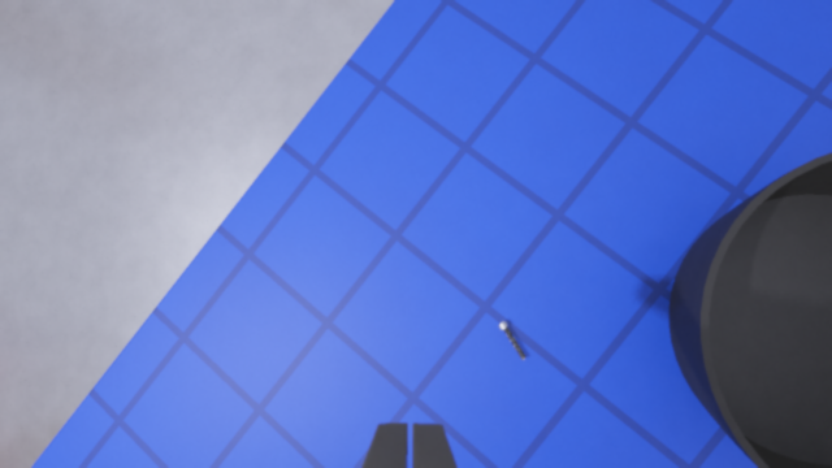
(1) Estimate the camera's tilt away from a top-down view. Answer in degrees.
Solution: 10
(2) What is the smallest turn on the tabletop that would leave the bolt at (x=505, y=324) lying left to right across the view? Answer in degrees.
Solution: 58
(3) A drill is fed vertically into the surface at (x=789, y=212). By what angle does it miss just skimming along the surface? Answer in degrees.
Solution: 90
